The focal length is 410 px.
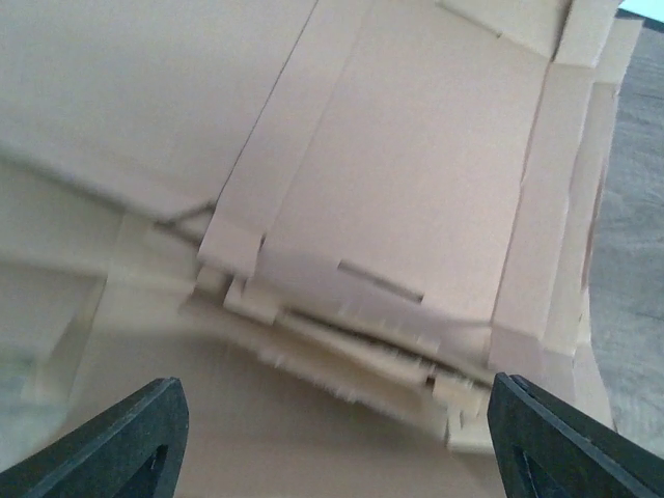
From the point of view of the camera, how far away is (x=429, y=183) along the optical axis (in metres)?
0.240

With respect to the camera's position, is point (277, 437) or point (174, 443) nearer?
point (174, 443)

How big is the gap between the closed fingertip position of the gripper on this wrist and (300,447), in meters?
0.109

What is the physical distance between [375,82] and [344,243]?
10.4cm

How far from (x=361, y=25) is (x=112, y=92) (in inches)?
6.00

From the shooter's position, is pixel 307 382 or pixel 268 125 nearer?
pixel 307 382

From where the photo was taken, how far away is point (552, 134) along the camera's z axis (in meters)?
0.266

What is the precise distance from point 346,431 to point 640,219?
0.269 meters

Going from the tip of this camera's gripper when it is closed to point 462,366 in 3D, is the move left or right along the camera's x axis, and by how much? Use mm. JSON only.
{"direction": "right", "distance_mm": 62}

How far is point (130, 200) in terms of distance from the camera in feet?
0.613

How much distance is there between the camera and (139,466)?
7.3cm

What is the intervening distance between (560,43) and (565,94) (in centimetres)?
3.8

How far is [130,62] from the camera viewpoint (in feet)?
0.687

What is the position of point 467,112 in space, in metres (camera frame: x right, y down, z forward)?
(0.084, -0.090, 0.259)

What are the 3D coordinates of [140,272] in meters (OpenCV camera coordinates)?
(-0.092, 0.009, 0.190)

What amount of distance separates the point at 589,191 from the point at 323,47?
7.26 inches

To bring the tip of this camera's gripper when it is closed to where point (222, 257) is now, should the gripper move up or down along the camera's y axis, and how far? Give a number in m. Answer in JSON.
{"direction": "up", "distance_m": 0.032}

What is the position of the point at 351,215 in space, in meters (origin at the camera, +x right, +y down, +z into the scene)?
(0.008, -0.021, 0.225)

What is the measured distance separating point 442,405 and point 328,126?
165mm

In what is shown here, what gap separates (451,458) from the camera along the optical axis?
204 millimetres

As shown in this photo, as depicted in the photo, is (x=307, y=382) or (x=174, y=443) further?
(x=307, y=382)

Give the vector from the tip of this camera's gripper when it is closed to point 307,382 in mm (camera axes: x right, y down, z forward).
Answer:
(-14, 28, 101)

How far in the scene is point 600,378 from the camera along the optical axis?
23.8 centimetres

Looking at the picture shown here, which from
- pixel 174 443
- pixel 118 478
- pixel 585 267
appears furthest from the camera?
pixel 585 267

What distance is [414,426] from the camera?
20.3 centimetres

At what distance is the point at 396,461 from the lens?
192 mm

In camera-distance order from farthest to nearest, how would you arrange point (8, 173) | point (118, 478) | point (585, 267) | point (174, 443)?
point (585, 267) → point (8, 173) → point (174, 443) → point (118, 478)
